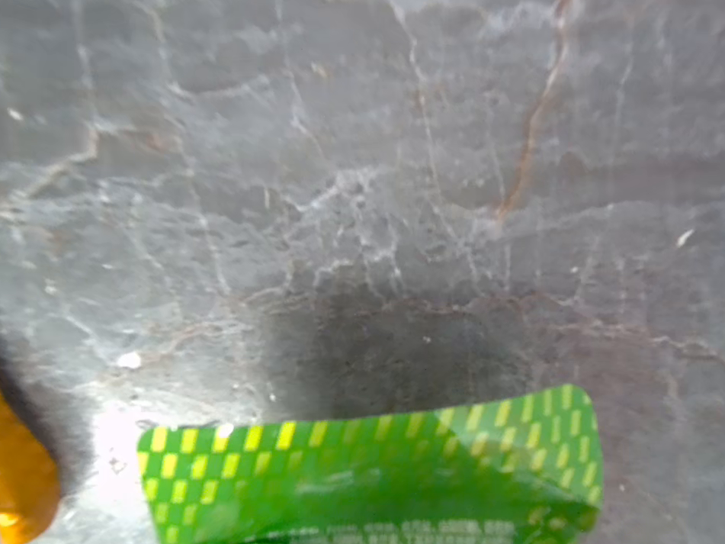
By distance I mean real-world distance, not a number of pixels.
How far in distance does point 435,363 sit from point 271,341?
0.033m

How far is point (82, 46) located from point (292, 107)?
0.039m

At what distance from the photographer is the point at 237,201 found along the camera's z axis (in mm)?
101

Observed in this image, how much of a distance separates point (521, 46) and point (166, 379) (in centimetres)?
9.0

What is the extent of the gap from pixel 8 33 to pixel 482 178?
3.55 inches

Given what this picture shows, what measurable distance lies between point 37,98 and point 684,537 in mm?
150

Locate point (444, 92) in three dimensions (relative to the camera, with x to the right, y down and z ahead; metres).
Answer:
(0.015, -0.030, 0.097)

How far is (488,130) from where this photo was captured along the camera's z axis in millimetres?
97

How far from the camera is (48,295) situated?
10.4cm

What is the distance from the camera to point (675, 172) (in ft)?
0.310

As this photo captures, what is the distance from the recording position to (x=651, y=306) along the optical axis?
0.096 m

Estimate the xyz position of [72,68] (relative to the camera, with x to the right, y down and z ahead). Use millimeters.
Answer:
(-53, -34, 101)

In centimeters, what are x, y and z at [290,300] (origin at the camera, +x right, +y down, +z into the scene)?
(-1.4, 0.5, 10.1)

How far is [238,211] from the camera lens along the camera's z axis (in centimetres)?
10.1

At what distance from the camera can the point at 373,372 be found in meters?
0.101

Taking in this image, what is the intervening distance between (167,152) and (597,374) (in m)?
0.092

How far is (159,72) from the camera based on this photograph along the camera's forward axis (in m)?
0.100

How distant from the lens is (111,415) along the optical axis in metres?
0.105
